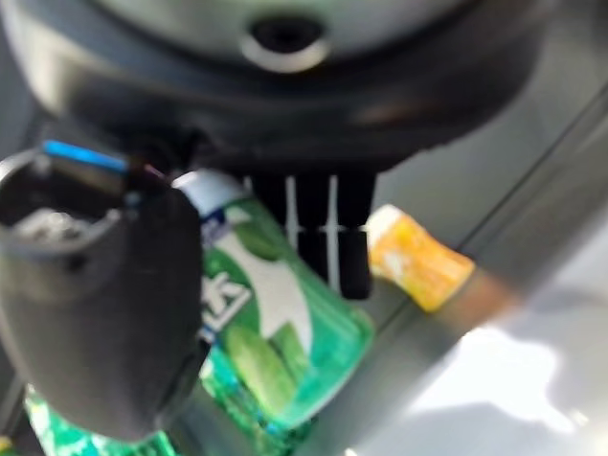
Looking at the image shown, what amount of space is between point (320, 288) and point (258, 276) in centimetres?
2.0

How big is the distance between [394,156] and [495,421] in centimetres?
6.3

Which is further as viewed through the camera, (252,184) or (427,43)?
(252,184)

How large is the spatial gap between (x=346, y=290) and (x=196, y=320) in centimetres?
6.0

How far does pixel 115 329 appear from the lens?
6.0 cm

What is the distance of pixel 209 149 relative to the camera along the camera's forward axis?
0.069 m

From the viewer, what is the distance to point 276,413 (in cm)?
8.4

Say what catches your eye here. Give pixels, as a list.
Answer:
- orange packet (417, 259)
- white lid (208, 191)

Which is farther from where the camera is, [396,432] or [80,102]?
[396,432]

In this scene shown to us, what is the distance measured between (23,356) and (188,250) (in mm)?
40

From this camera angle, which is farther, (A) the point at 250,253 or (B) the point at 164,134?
(A) the point at 250,253

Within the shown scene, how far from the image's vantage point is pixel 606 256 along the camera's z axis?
2.40 inches

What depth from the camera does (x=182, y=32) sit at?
44 millimetres

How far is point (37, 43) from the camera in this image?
1.80 inches

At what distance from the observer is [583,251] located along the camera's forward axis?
0.065 meters

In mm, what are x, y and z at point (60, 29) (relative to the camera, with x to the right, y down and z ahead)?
(-36, -29, 43)

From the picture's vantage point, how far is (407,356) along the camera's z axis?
120 millimetres

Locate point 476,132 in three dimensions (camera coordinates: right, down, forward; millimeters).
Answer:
(148, -82, 253)
